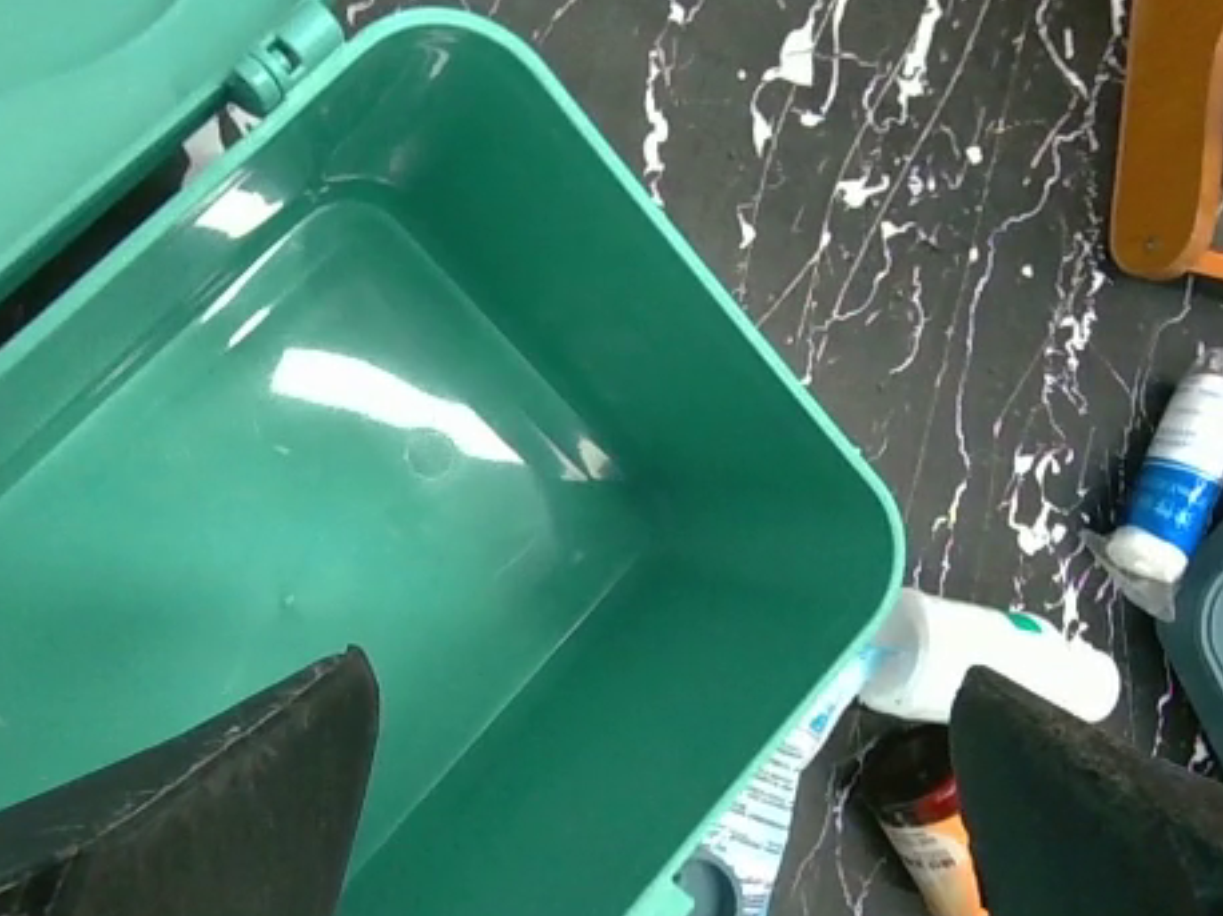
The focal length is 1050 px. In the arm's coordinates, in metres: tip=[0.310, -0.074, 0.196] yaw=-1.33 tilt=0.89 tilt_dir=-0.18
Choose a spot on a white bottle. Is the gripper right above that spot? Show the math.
White bottle: pixel (930, 639)
Spot straight below the gripper: (396, 568)
Gap right in the picture ≈ 0.165 m
Gap up in the picture ≈ -0.026 m
Picture right, in the arm's axes = (cos(yaw), sin(yaw)) = (cos(-1.33), sin(-1.33)) = (0.238, -0.971)
Picture up, in the arm's axes = (-sin(yaw), cos(yaw)) = (0.971, 0.238)
Move = gap right * picture right + gap up * picture up = 0.165 * (0.238, -0.971) + (-0.026) * (0.971, 0.238) = (0.014, -0.166) m
New position = tip + move = (0.310, -0.074) + (0.014, -0.166) = (0.324, -0.240) m
Length of the move = sqrt(0.014^2 + (-0.166)^2) = 0.167 m
Lined up (within 0.02 m)? 0.167 >= 0.02, so no
